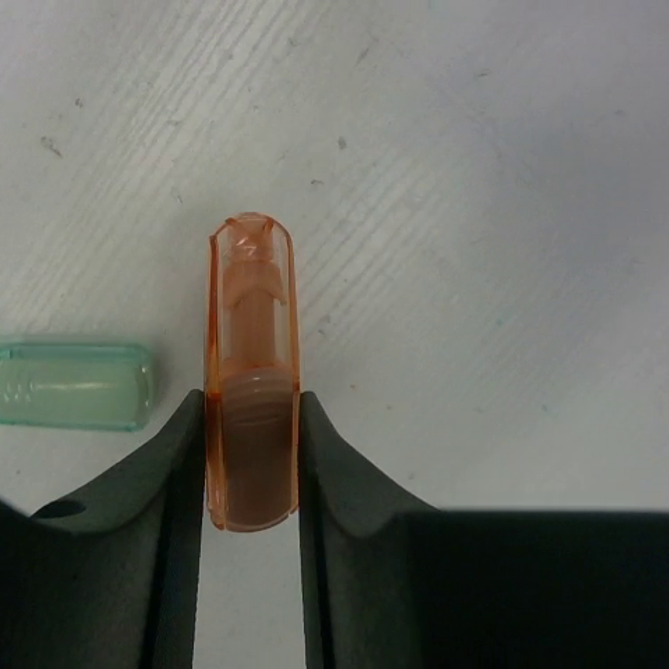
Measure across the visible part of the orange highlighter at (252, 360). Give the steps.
Actual size ≈ 8.0 cm
Endpoints: (252, 213), (252, 530)
Size in the image = 530 − 213 = 317 px
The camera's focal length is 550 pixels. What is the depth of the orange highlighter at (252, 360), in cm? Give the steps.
Depth = focal length × actual size / size in the image = 550 × 8.0 / 317 = 13.9 cm
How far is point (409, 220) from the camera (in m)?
0.170
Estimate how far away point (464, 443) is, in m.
0.192
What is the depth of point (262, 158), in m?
0.161
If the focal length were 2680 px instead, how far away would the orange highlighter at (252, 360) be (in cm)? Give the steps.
Depth = focal length × actual size / size in the image = 2680 × 8.0 / 317 = 67.6 cm
